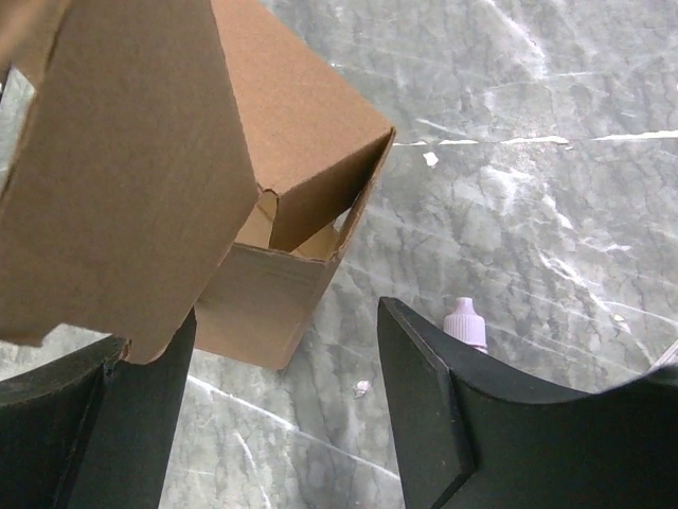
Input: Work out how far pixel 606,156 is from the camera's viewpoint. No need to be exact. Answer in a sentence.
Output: The depth is 22 cm.
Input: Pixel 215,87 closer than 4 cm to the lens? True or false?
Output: False.
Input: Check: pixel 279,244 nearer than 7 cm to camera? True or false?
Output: False.
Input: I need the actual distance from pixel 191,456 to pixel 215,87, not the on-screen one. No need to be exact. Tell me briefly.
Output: About 18 cm, straight-line.
